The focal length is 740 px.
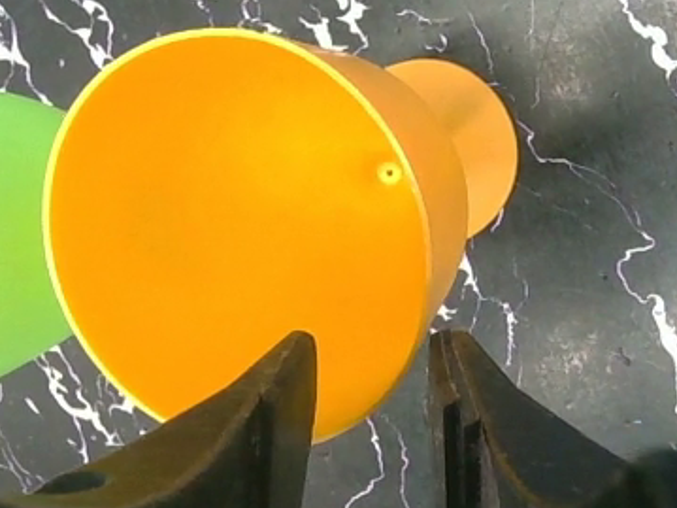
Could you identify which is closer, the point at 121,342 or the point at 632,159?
the point at 121,342

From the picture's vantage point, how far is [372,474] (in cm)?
34.0

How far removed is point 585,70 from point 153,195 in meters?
0.170

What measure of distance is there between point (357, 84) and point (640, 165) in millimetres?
176

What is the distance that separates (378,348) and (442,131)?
5.2cm

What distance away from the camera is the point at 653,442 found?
291mm

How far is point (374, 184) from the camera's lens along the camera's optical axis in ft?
0.784

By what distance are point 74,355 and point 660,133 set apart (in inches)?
11.51

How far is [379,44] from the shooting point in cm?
29.1

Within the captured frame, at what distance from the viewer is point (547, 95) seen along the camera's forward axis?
27.4 cm

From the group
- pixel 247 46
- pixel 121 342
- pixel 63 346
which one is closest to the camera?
pixel 247 46

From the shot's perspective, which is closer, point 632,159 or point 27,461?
point 632,159

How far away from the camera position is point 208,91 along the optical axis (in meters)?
0.171

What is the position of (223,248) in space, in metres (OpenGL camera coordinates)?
(-0.029, 0.001, -0.195)

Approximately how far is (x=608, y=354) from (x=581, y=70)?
0.367 feet

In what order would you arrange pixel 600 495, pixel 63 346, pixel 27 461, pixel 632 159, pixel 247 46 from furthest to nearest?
pixel 27 461
pixel 63 346
pixel 632 159
pixel 247 46
pixel 600 495

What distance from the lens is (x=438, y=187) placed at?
0.464 ft

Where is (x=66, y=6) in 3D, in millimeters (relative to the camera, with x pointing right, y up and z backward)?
(-118, 108, -336)

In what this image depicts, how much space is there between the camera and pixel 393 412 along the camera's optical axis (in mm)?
329

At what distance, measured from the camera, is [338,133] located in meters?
0.222

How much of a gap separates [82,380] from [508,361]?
21.5 centimetres

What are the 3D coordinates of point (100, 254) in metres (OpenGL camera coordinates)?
(-0.051, 0.000, -0.167)

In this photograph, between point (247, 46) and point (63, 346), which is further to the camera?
point (63, 346)
